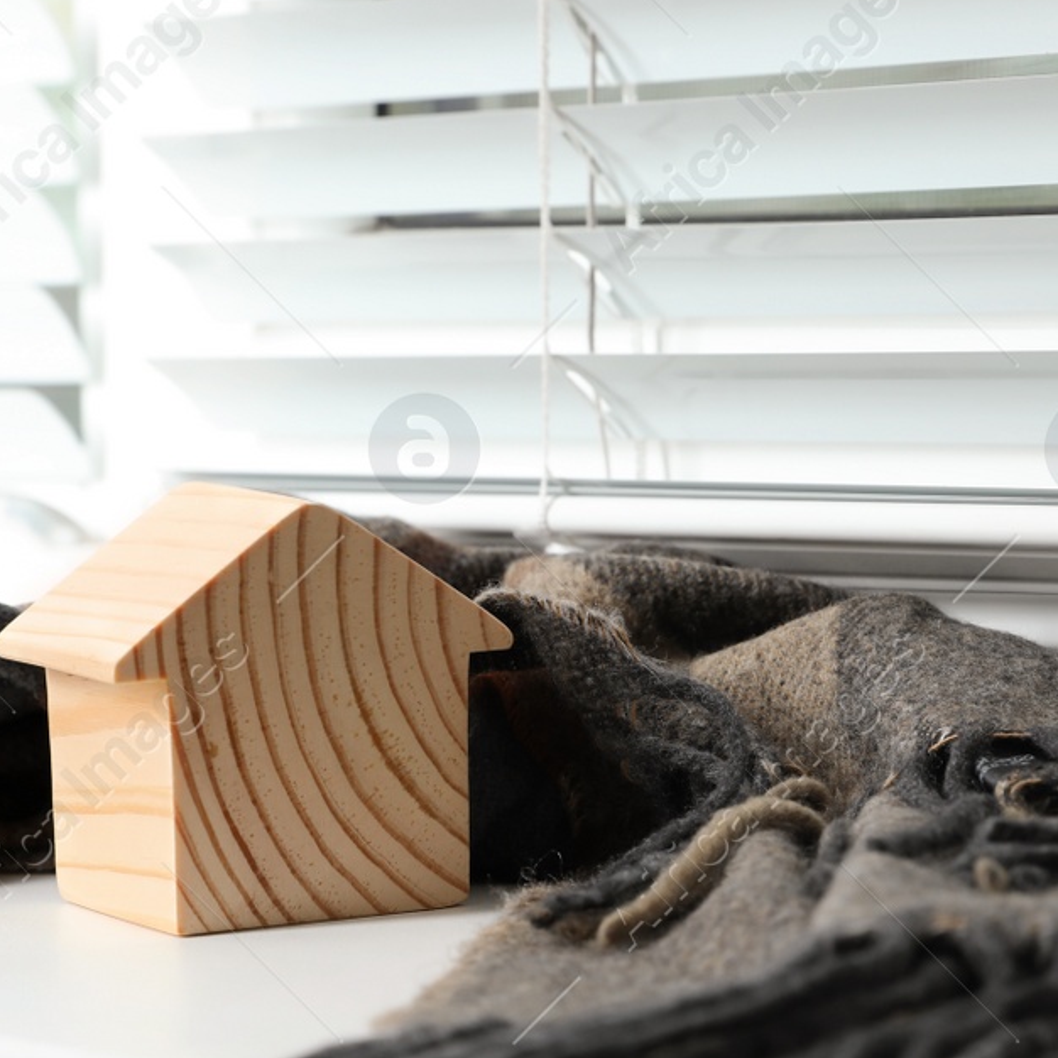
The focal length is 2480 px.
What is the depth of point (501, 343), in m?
0.74
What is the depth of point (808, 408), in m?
0.69
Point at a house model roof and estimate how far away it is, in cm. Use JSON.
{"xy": [190, 568], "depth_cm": 51.9}
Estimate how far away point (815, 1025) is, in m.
0.42
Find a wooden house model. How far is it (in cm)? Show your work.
Position in the image: (254, 715)
Opposite edges: (38, 602), (465, 834)
Apparent span = √((465 − 38)² + (834 − 602)²) = 486 px
Actual span ≈ 10.5 cm
Distance = focal length × actual span / apparent span = 2480 × 10.5 / 486 = 53.6 cm
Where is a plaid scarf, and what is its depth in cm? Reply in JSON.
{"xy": [822, 918], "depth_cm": 44.1}
